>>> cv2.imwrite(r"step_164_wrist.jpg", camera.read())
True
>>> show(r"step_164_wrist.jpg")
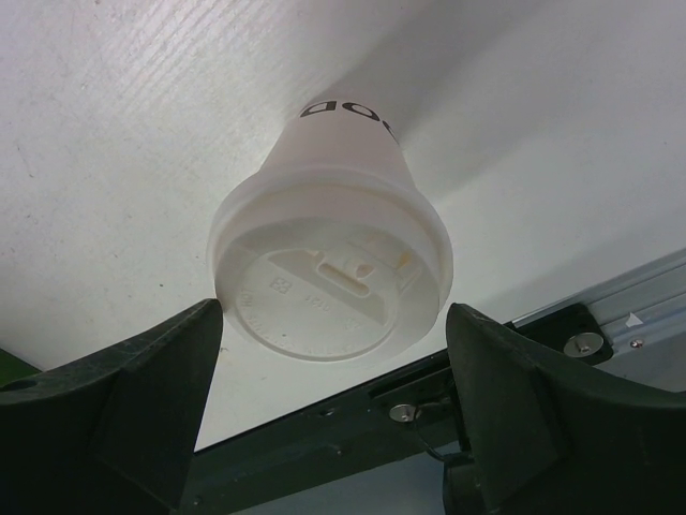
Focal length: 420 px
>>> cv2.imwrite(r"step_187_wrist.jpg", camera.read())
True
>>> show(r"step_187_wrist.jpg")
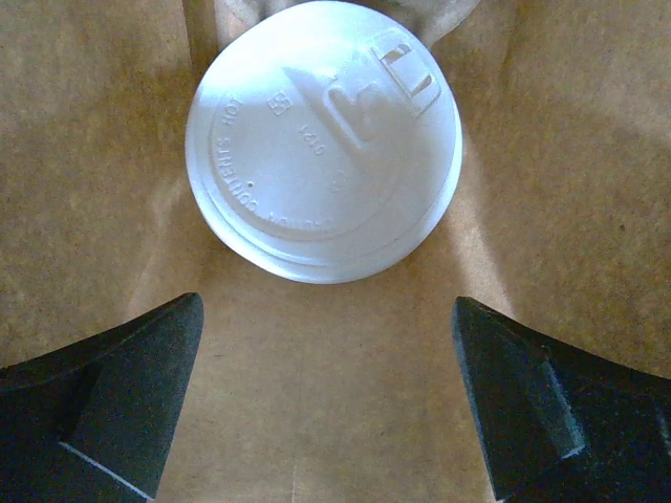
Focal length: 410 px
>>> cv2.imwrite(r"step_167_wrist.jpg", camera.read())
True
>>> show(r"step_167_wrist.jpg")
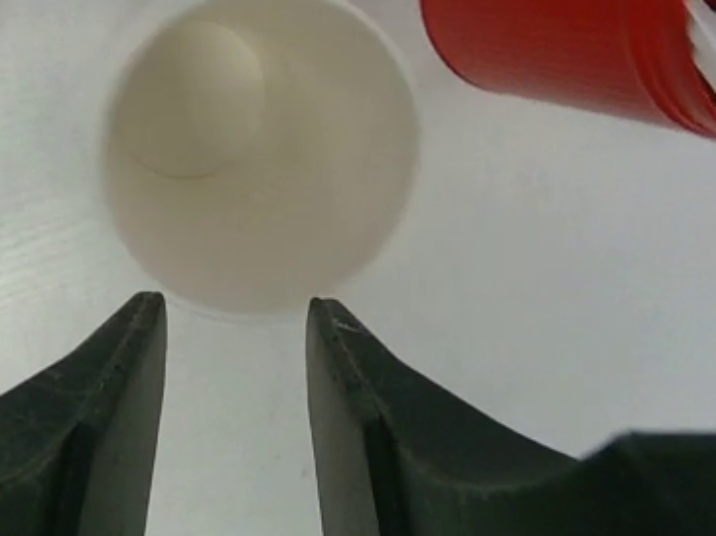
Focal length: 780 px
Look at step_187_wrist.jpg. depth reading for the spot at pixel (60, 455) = 7.1cm.
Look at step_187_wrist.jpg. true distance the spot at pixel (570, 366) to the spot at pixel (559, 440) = 1.4cm.
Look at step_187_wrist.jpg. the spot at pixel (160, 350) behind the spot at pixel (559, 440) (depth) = 3.3cm.
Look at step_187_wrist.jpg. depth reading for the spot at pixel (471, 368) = 12.8cm.
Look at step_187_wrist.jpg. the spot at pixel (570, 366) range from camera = 8.2cm.
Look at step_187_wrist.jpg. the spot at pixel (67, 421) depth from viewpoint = 7.3cm.
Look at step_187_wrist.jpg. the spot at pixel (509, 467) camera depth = 10.1cm.
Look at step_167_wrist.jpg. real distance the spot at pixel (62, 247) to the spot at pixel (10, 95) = 6.8cm.
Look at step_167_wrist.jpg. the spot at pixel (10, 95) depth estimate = 29.2cm.
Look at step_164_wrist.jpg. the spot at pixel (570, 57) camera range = 20.3cm.
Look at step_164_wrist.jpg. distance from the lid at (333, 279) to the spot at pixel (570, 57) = 16.9cm.
